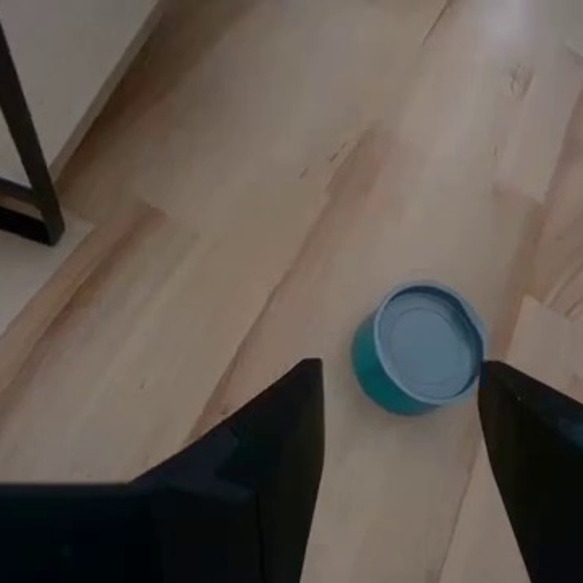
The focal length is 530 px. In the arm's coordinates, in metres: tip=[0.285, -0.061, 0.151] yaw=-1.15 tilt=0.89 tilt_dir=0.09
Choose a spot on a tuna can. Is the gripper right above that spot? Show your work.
Tuna can: at (421, 347)
Where the gripper would land: (256, 486)
Error right in the image ≈ 0.074 m
Error up in the image ≈ 0.069 m
Image right, in the arm's axes = (cos(yaw), sin(yaw)) = (cos(-1.15), sin(-1.15)) = (0.408, -0.913)
Image up, in the arm's axes = (-sin(yaw), cos(yaw)) = (0.913, 0.408)
Move = error right × image right + error up × image up = 0.074 × (0.408, -0.913) + 0.069 × (0.913, 0.408) = (0.093, -0.039) m
Target = tip + move = (0.285, -0.061) + (0.093, -0.039) = (0.378, -0.100) m
Length of the move = √(0.093² + (-0.039)²) = 0.101 m
Lined up (within 0.02 m)? 0.101 ≥ 0.02, so no
